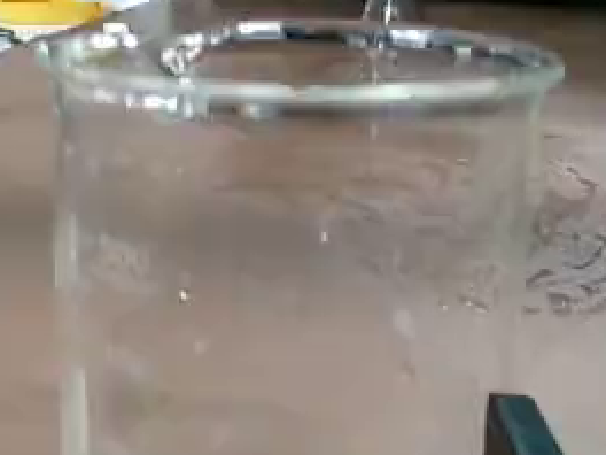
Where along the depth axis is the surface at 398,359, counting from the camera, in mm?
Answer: Approximately 178mm.
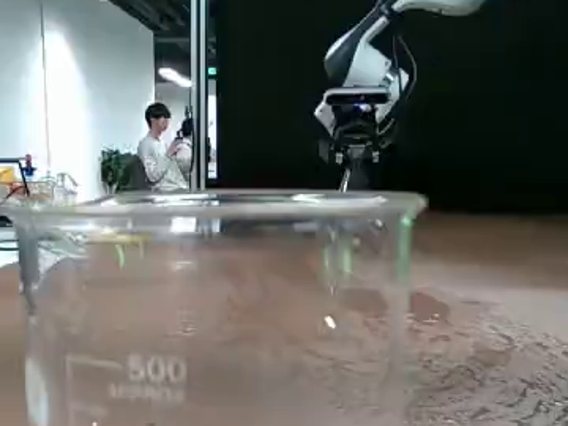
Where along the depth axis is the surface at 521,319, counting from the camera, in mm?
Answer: Approximately 512mm.
